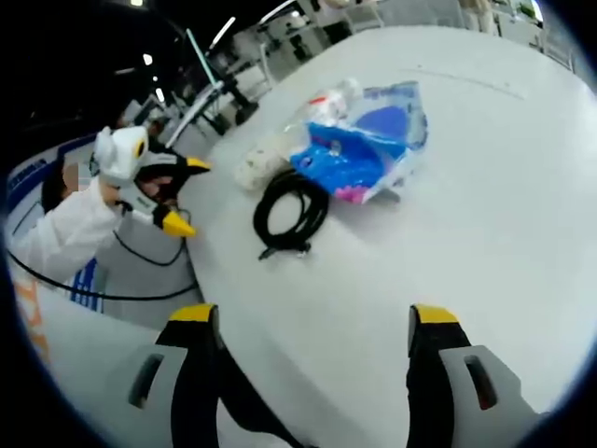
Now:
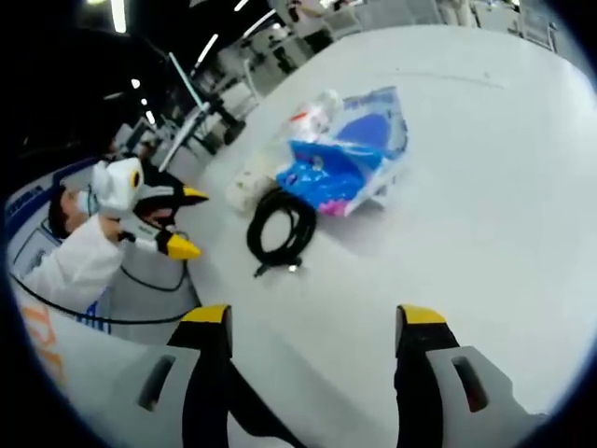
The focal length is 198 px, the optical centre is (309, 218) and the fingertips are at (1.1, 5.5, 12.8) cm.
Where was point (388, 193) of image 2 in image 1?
[405, 185]
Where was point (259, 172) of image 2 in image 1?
[272, 151]
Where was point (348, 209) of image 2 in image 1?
[366, 196]
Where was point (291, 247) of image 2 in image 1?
[300, 232]
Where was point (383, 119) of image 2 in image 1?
[403, 113]
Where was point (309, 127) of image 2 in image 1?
[327, 112]
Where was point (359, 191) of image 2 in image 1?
[378, 179]
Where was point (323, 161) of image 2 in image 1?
[341, 146]
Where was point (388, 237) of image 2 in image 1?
[400, 229]
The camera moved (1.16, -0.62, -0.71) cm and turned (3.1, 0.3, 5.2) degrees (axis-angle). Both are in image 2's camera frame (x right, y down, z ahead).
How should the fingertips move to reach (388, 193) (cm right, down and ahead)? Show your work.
Match in image 1: (405, 185)
Lens distortion: too large to triangulate
Estimated depth ≈ 18.6 cm
Right of the camera ≈ 7.9 cm
Down from the camera ≈ -2.5 cm
From the fingertips = (right, down, depth) - fingertips = (7.9, -2.5, 18.6) - (1.1, 5.5, 12.8) = (6.8, -8.0, 5.8) cm
Would the fingertips close on that exact spot? no
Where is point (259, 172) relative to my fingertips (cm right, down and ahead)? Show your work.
Match in image 1: (272, 151)
Lens distortion: small
Corrected for the turn = (272, 151) rotated by (-3.1, -0.3, -5.2) degrees = (266, 166)
Disparity in x = 266 - 259 = 7 px, too small to triangulate
Estimated depth ≈ 26.2 cm
Right of the camera ≈ -6.9 cm
Down from the camera ≈ -6.4 cm
From the fingertips = (right, down, depth) - fingertips = (-6.9, -6.4, 26.2) - (1.1, 5.5, 12.8) = (-8.0, -11.9, 13.4) cm
Would the fingertips close on that exact spot? no
